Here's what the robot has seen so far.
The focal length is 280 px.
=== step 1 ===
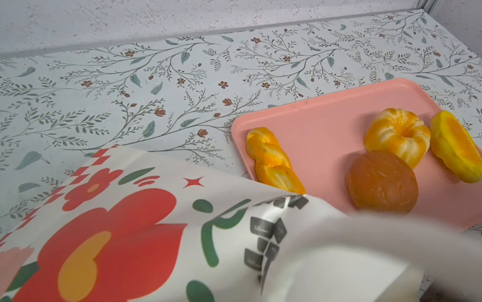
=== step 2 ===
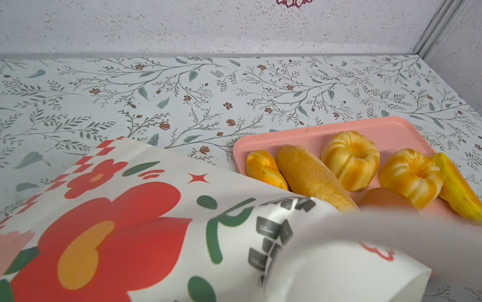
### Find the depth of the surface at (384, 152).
493 millimetres.

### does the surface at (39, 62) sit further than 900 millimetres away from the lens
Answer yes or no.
No.

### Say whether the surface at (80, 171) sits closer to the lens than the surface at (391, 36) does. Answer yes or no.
Yes.

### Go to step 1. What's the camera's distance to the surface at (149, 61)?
The surface at (149, 61) sits about 513 millimetres away.

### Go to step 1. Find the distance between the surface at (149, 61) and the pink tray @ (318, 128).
310 millimetres or so.

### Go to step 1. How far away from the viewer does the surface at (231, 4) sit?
About 601 millimetres.

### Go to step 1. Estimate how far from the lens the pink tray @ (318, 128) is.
Its depth is about 444 millimetres.

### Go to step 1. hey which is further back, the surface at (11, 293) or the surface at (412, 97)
the surface at (412, 97)

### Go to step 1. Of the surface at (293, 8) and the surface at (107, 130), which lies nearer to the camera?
The surface at (107, 130), I think.

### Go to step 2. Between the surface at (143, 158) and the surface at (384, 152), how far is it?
Around 431 millimetres, point to point.

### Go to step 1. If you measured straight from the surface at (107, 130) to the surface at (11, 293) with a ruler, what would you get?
Estimated: 289 millimetres.

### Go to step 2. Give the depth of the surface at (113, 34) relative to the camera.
556 millimetres, roughly.

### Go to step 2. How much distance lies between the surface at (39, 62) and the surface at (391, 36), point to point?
Estimated: 803 millimetres.

